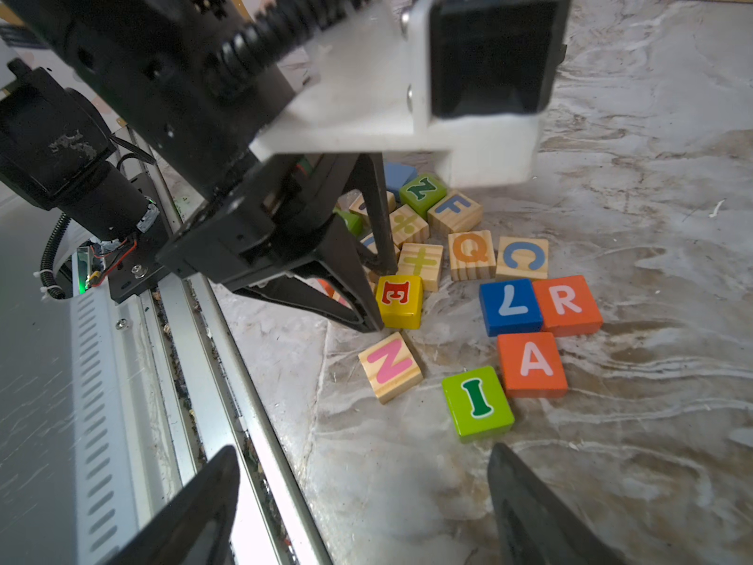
is the blue block at pixel <510, 307> thinner than 6 centimeters across
(Y/N)

Y.

Estimate the distance from the camera to the blue block at pixel <510, 307>. Reply in plain English.

19.0 centimeters, roughly.

